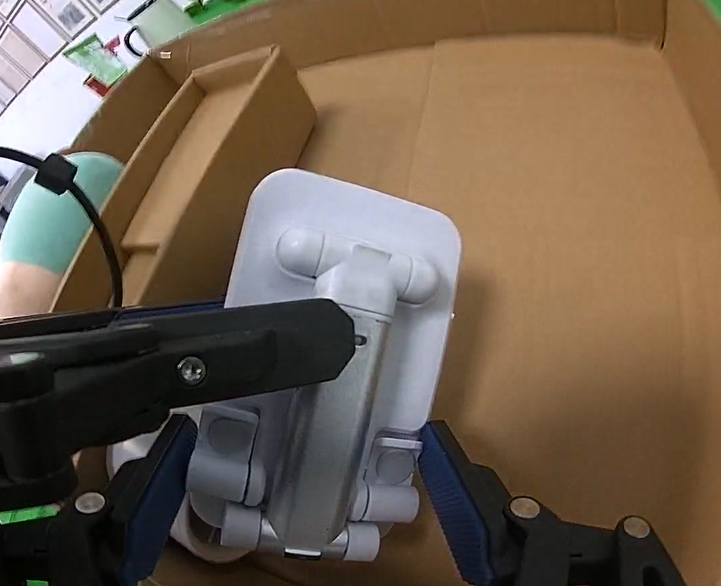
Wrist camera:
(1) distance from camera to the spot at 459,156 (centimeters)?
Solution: About 20.0 cm.
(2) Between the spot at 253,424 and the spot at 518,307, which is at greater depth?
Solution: The spot at 518,307.
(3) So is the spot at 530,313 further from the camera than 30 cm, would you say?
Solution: No.
